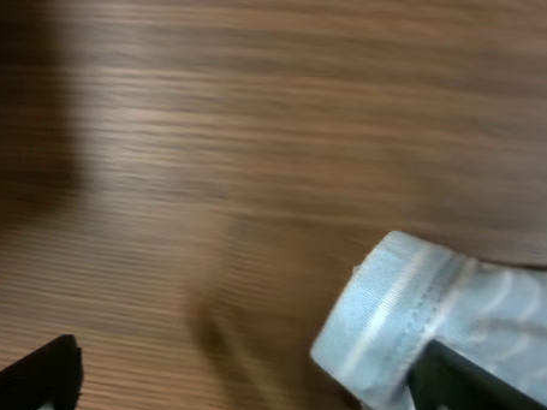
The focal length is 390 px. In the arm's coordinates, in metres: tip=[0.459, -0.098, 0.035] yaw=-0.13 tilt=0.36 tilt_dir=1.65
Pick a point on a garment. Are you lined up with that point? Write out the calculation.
Garment: at (537, 324)
Where the gripper would land: (255, 299)
Gap right in the picture ~ 0.094 m
Gap up in the picture ~ -0.005 m
Picture right, in the arm's axes = (cos(yaw), sin(yaw)) = (cos(-0.13), sin(-0.13)) = (0.992, -0.130)
Picture up, in the arm's axes = (-sin(yaw), cos(yaw)) = (0.130, 0.992)
Move = gap right * picture right + gap up * picture up = 0.094 * (0.992, -0.130) + (-0.005) * (0.130, 0.992) = (0.093, -0.017) m
Target = tip + move = (0.459, -0.098) + (0.093, -0.017) = (0.552, -0.115) m
Distance to move = sqrt(0.093**2 + (-0.017)**2) = 0.095 m
Lined up (within 0.02 m)? 0.095 >= 0.02, so no
